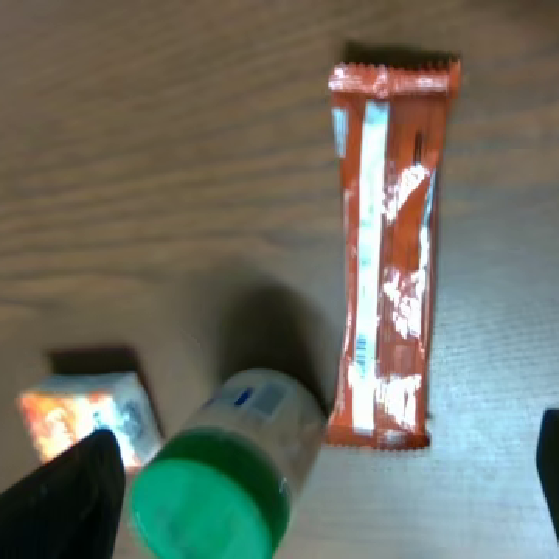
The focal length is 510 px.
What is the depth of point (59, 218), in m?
0.290
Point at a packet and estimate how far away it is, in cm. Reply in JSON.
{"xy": [392, 101], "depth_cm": 20.7}
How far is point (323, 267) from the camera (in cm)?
24.7
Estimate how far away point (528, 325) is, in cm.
22.5
